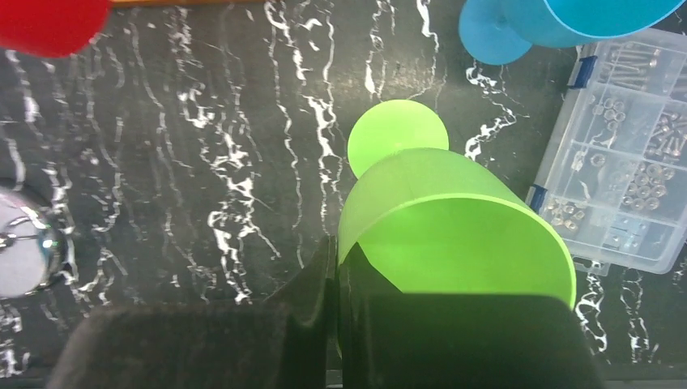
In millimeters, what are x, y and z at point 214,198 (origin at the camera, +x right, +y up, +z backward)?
(-159, 0, -429)

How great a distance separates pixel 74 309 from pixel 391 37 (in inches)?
21.67

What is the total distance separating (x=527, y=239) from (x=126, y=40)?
0.469 m

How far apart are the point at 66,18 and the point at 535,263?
236 millimetres

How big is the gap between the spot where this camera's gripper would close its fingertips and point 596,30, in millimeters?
220

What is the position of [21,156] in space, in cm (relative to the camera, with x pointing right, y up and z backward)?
(-42.0, 5.5, -45.2)

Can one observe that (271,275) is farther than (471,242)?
Yes

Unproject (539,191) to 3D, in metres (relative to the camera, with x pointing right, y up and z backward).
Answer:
(0.203, 0.007, -0.363)

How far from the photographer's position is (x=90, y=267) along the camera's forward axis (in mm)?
471

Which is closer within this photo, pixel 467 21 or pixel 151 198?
pixel 467 21

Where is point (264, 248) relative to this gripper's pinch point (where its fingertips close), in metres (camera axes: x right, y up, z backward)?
(-0.090, -0.044, -0.284)

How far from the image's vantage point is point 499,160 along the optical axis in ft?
1.240

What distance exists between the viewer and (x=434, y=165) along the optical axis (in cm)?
12.1

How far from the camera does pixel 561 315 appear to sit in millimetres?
33

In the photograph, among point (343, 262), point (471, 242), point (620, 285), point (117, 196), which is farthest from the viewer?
point (117, 196)

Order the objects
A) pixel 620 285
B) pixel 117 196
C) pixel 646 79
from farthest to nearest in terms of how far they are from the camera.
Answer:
pixel 117 196, pixel 620 285, pixel 646 79

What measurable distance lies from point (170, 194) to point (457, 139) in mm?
348

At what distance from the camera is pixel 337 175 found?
1.324ft

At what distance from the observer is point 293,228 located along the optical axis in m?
0.423

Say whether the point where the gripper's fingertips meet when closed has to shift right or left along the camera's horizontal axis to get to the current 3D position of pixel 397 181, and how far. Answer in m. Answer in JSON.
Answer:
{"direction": "right", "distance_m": 0.026}

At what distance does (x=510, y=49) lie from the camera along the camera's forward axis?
0.352 meters

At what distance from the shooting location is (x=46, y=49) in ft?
0.584

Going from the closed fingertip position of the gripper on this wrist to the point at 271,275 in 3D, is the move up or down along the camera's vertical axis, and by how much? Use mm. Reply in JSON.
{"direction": "down", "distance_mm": 78}

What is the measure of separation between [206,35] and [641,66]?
1.420 ft

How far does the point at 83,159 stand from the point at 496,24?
1.670 feet

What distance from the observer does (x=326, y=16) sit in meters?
0.372

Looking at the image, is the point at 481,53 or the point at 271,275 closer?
the point at 481,53
